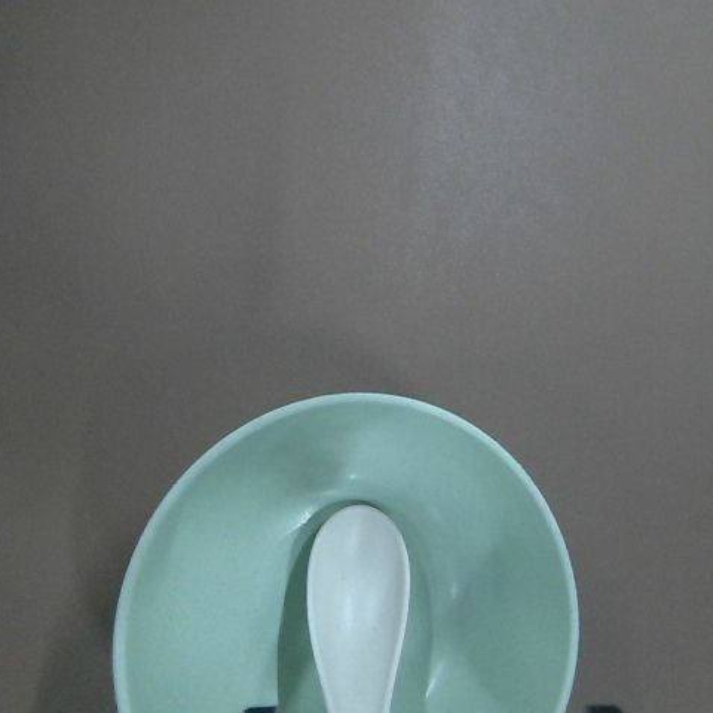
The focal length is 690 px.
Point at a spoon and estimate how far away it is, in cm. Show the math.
Pixel: (357, 585)
Opposite edges: (308, 609), (406, 609)
Size in pixels = 406 - 308 = 98 px
Physical size ≈ 3.3 cm
Depth = focal length · physical size / size in pixels = 690 · 3.3 / 98 = 23.2 cm
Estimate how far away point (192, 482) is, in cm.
19.0
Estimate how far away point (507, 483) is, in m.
0.216
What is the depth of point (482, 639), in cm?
23.3
